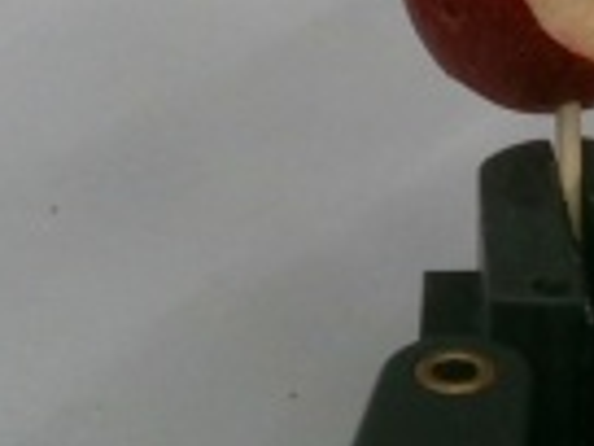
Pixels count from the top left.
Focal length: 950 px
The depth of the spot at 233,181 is 6 inches.
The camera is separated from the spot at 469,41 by 3 inches.
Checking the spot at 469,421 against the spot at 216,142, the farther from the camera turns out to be the spot at 216,142.
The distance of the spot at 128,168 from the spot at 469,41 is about 4 inches.
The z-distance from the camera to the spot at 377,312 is 6 inches.
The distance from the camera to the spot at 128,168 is 6 inches.
